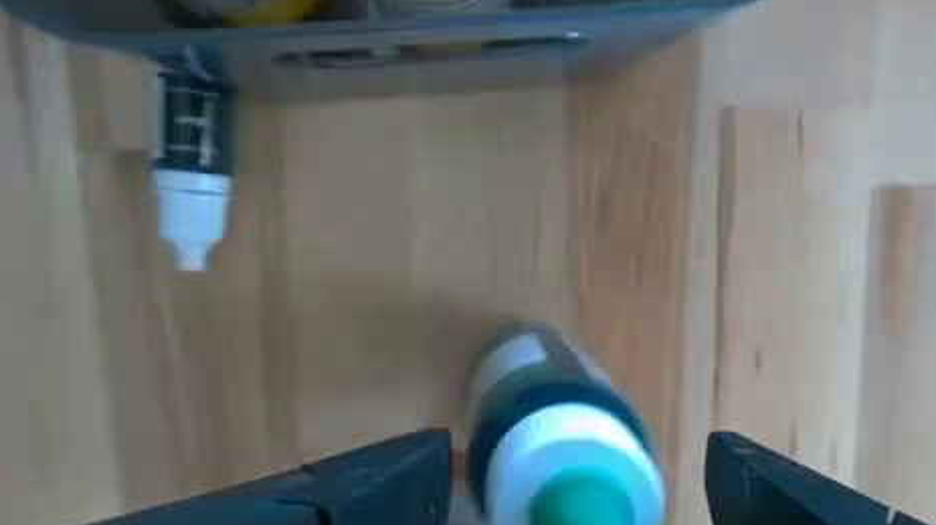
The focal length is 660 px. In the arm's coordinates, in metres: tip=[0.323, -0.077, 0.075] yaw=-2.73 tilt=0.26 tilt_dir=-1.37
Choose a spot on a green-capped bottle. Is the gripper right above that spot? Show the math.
Green-capped bottle: at (563, 491)
Going straight down, the gripper lands at: (588, 455)
Gap right in the picture: about -0.006 m
Gap up in the picture: about -0.001 m
Picture right, in the arm's axes = (cos(yaw), sin(yaw)) = (cos(-2.73), sin(-2.73)) = (-0.916, -0.400)
Picture up, in the arm's axes = (-sin(yaw), cos(yaw)) = (0.400, -0.916)
Move = gap right * picture right + gap up * picture up = -0.006 * (-0.916, -0.400) + (-0.001) * (0.400, -0.916) = (0.005, 0.003) m
New position = tip + move = (0.323, -0.077) + (0.005, 0.003) = (0.328, -0.074) m
Length of the move = sqrt(0.005^2 + 0.003^2) = 0.006 m
Lined up (within 0.02 m)? 0.006 < 0.02, so yes
